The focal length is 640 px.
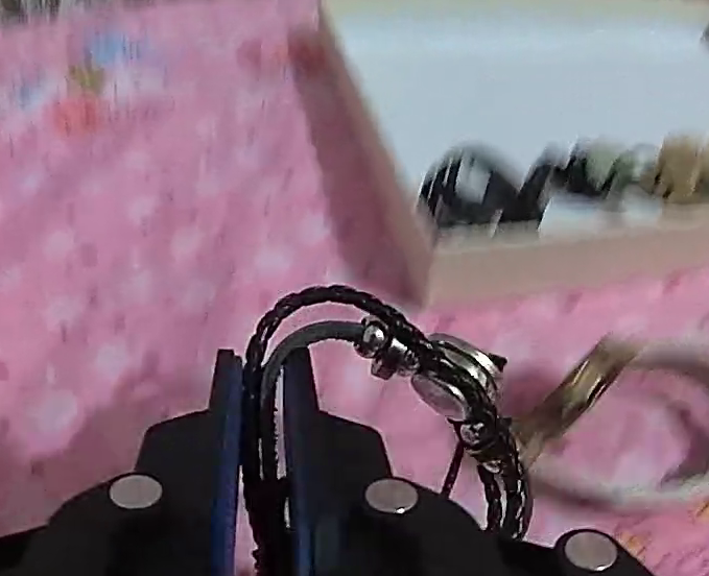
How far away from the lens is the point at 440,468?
0.184m

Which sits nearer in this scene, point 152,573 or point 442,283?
point 152,573

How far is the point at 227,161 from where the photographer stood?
0.289 m

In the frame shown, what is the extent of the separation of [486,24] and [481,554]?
0.390 metres

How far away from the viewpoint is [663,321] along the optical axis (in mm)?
228

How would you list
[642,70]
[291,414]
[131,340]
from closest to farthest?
[291,414] < [131,340] < [642,70]

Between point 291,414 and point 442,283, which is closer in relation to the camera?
point 291,414

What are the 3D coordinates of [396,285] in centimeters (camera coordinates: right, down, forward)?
(1.5, -0.1, 23.9)

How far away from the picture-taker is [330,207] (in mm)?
271

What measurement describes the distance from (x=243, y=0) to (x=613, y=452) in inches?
15.52

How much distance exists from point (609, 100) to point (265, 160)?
0.206 m

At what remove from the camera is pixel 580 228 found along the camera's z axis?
0.702 feet

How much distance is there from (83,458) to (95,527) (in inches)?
4.73

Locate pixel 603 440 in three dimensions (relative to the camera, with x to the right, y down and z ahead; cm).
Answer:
(8.0, 4.9, 19.2)

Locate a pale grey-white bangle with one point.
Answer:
[680, 434]

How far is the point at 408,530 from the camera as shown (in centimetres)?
7.4

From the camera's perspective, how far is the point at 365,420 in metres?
0.196

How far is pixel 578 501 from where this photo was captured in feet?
0.576

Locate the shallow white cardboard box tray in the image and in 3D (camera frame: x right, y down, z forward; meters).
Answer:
[521, 269], at (0.058, -0.005, 0.219)
